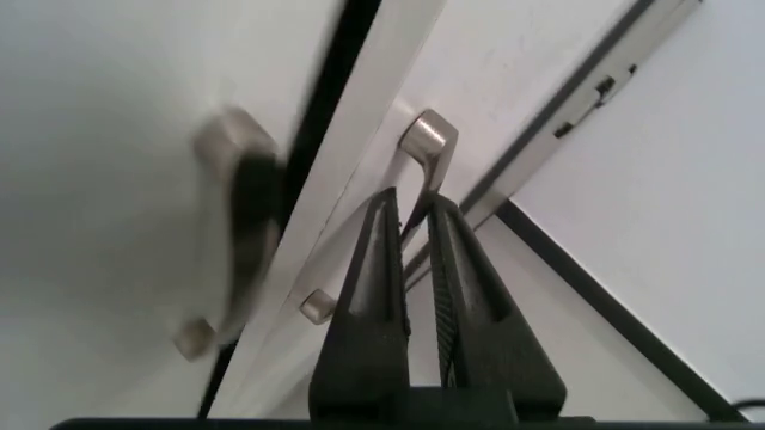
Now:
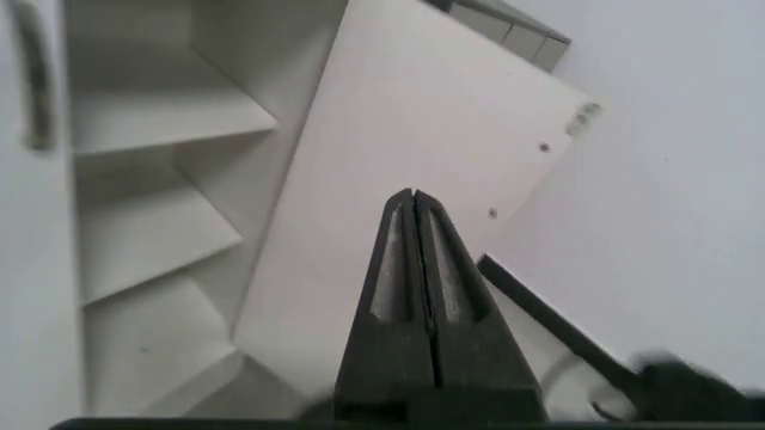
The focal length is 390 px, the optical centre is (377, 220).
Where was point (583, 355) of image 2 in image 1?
[642, 348]
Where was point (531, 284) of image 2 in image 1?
[596, 270]
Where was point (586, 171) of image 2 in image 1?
[691, 155]
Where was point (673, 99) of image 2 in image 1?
out of view
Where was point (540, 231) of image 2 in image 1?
[619, 215]
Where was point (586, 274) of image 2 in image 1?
[664, 267]
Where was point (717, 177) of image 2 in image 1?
out of view
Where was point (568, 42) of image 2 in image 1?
out of view
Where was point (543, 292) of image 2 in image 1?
[608, 279]
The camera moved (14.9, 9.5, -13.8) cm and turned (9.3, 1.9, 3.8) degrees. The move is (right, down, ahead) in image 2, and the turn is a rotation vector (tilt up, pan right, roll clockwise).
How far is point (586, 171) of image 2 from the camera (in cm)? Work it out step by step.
In image 1: (691, 155)
Lens distortion: too large to triangulate
Depth by eye ≈ 120.8 cm
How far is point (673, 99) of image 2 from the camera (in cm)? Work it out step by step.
In image 1: out of view, so can't triangulate
Depth by eye ≈ 103.6 cm
